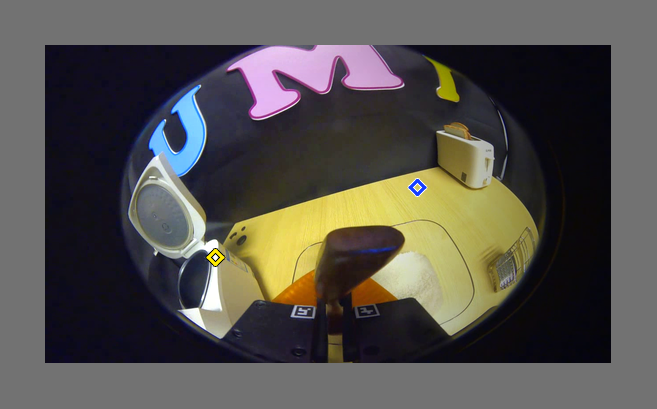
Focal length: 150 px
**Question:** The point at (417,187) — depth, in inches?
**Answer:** Approximately 15.0 in.

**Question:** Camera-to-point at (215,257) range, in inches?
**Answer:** 6.5 in, roughly.

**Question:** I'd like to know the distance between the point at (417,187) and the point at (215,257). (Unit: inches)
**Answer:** 21.0 in

